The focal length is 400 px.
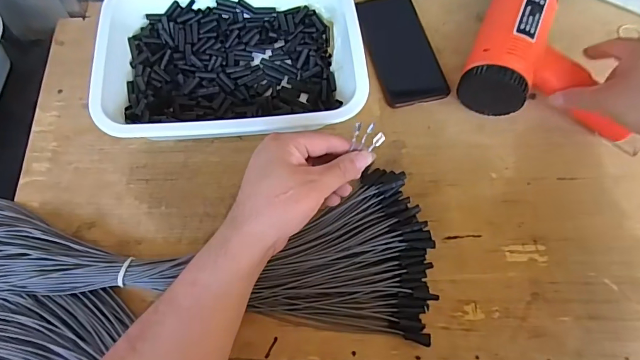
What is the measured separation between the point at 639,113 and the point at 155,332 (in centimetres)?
45.5

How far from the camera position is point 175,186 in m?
0.443

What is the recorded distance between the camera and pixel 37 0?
59.3 cm

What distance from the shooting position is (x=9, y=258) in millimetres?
376

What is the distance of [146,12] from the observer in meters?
0.482

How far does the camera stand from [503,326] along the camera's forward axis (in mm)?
425

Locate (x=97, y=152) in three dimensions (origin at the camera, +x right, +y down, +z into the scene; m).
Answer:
(-0.265, -0.032, 0.450)

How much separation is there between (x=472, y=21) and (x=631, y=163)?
0.247 meters

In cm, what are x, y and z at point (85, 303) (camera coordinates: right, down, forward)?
(-23.3, 12.2, 37.6)

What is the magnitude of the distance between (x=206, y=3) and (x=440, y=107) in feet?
1.041

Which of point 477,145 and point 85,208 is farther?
point 477,145

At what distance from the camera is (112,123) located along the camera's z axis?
393 millimetres

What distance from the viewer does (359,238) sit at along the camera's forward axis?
41.9 centimetres

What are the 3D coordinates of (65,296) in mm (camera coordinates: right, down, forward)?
(-254, 116, 374)

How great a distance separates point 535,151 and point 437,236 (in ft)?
0.520

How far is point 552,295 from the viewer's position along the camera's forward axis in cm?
43.9

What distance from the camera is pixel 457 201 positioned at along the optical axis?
0.468 m

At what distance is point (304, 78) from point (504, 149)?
0.247 m

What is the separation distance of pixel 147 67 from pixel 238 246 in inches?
11.31

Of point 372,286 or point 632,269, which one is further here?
point 632,269

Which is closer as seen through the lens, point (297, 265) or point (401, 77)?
point (297, 265)
